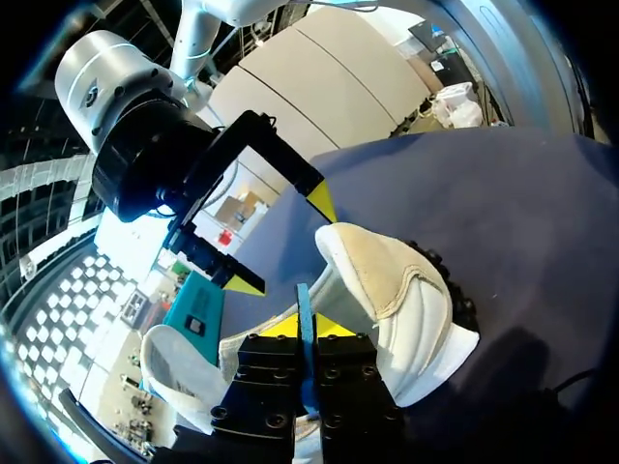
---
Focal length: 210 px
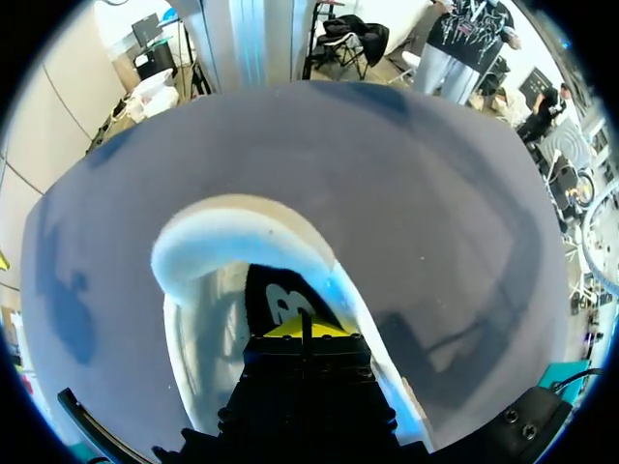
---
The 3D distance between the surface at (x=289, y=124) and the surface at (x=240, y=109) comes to 73 mm.
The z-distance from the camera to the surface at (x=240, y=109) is 213 mm.
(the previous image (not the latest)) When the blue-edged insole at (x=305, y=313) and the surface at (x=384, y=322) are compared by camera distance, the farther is the blue-edged insole at (x=305, y=313).
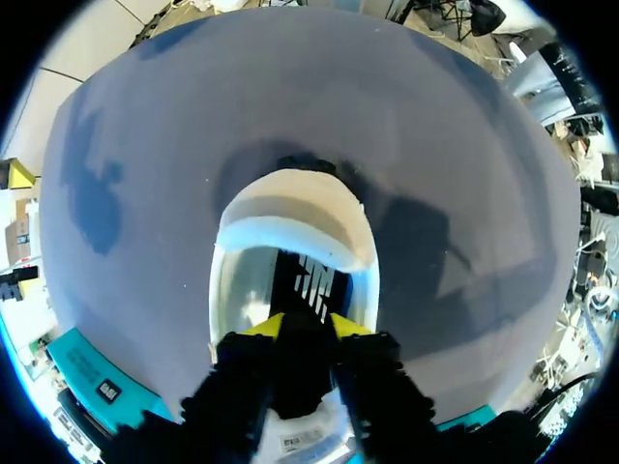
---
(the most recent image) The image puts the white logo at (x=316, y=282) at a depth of 129 mm.
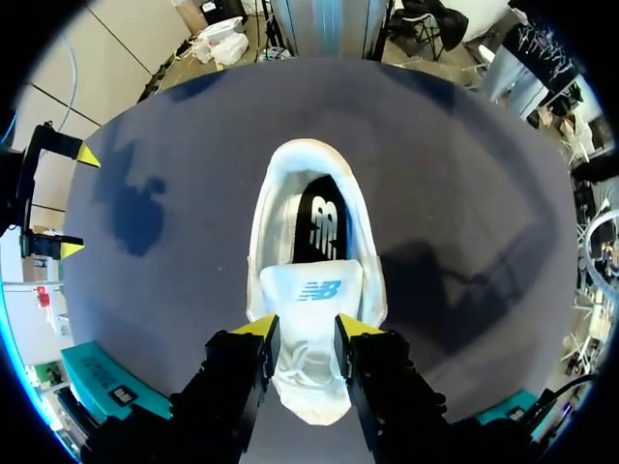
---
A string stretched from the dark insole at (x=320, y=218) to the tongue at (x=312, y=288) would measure 73 mm.
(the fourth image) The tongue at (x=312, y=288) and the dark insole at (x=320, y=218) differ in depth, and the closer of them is the tongue.
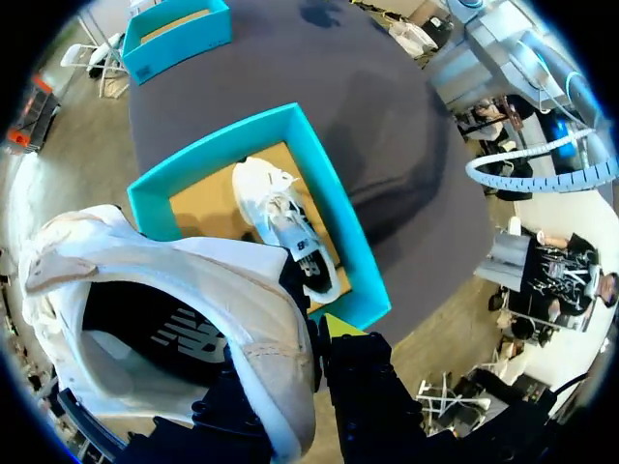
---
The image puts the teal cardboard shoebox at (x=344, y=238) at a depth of 358 mm.
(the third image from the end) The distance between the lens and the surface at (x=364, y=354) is 72 mm.
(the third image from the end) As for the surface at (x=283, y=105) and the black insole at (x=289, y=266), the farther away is the surface at (x=283, y=105).
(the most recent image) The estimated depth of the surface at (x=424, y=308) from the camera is 502 mm.
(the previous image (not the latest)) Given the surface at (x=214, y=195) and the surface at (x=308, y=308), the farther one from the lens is the surface at (x=214, y=195).
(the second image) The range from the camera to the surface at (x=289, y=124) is 208 mm.
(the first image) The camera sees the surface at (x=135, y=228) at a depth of 1166 mm.
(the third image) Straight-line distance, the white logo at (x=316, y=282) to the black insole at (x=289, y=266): 20 mm.
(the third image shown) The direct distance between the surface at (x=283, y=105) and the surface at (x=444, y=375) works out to 389 mm.
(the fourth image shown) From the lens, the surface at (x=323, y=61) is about 253 mm away.
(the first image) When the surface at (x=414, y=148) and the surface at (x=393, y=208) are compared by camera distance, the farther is the surface at (x=414, y=148).
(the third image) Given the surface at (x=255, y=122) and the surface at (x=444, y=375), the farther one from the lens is the surface at (x=444, y=375).
